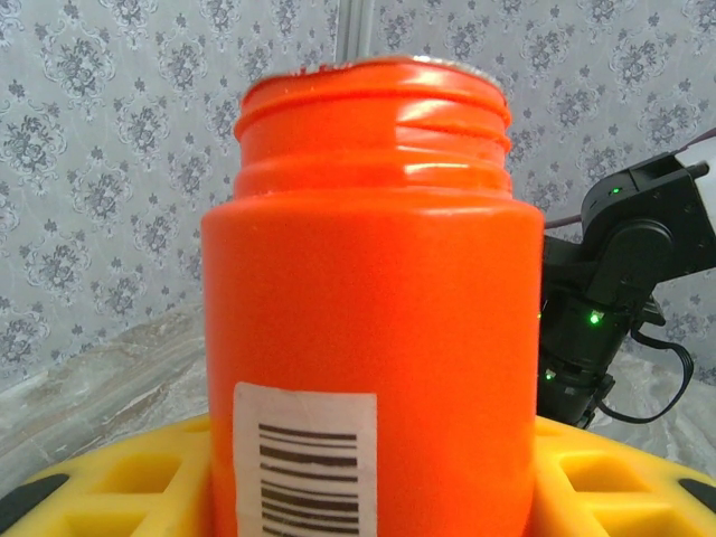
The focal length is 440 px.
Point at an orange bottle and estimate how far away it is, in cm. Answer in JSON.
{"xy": [374, 251], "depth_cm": 4.6}
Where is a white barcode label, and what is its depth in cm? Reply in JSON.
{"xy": [304, 444], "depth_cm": 5.0}
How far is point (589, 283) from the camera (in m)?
0.274
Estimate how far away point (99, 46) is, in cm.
42.7
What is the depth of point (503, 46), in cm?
61.9
